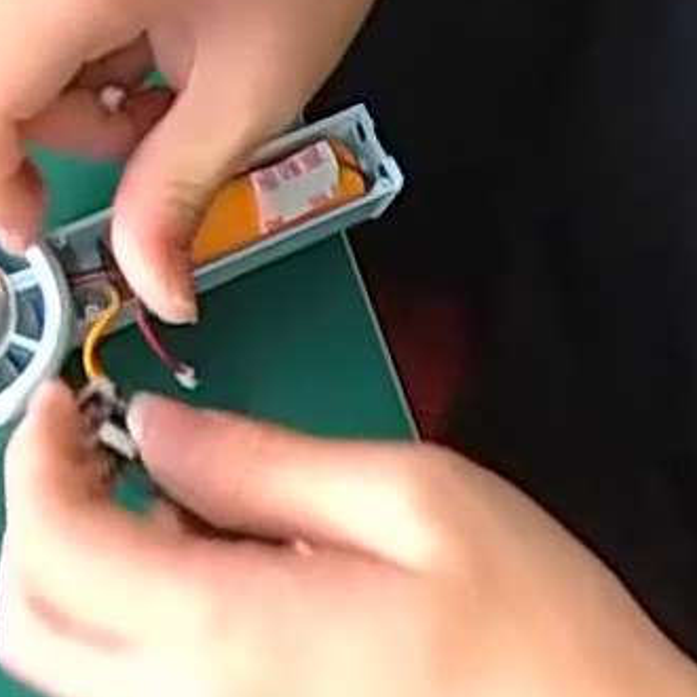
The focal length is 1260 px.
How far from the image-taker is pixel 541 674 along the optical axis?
0.753ft

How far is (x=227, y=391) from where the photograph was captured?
0.36m

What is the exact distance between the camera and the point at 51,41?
24.1cm

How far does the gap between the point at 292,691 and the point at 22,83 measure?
127mm

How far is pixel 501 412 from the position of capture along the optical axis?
0.55 m

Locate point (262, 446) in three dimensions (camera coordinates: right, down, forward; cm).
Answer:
(-1.7, 1.9, 25.1)

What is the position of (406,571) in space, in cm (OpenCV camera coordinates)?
(1.0, 4.0, 23.1)

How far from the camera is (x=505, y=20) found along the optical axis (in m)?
0.47

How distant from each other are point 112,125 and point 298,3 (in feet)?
0.18

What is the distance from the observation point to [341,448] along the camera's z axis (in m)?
0.25

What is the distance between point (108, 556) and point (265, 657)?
0.108 ft

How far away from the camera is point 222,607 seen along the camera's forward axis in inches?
8.77

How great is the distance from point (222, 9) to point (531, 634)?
0.14 meters

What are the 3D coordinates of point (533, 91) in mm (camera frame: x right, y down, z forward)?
(66, -94, 468)

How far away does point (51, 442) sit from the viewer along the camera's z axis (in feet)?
0.79

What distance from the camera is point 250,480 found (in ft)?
0.81

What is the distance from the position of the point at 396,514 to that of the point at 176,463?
0.05 meters

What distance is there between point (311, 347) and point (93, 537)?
151 millimetres
